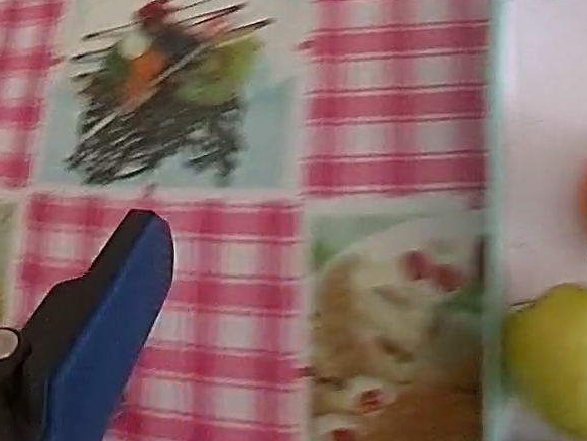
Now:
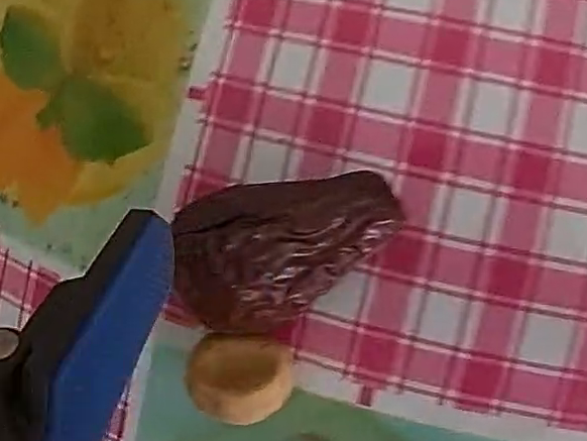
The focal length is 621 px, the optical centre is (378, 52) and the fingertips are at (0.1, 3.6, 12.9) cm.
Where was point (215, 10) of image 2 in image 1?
[9, 275]
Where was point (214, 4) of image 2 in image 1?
[8, 271]
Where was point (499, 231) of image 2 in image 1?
[191, 404]
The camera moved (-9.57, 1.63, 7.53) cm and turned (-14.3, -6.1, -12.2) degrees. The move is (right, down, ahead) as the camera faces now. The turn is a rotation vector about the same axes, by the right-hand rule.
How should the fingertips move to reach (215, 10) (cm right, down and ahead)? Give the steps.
In image 1: (9, 275)
Lens distortion: too large to triangulate
Depth ≈ 17.1 cm
Right of the camera = (x - centre x) · depth / focal length = (215 - 378) · 17.1 / 621 = -4.5 cm
Down from the camera = (y - centre y) · depth / focal length = (10 - 52) · 17.1 / 621 = -1.2 cm
From the fingertips = (right, down, depth) - fingertips = (-4.5, -1.2, 17.1) - (0.1, 3.6, 12.9) = (-4.6, -4.8, 4.2) cm
Would the fingertips close on that exact spot? no
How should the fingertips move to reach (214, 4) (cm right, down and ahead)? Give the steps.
In image 1: (8, 271)
Lens distortion: too large to triangulate
Depth ≈ 17.1 cm
Right of the camera = (x - centre x) · depth / focal length = (214 - 378) · 17.1 / 621 = -4.5 cm
Down from the camera = (y - centre y) · depth / focal length = (4 - 52) · 17.1 / 621 = -1.3 cm
From the fingertips = (right, down, depth) - fingertips = (-4.5, -1.3, 17.1) - (0.1, 3.6, 12.9) = (-4.6, -4.9, 4.2) cm
Would the fingertips close on that exact spot? no
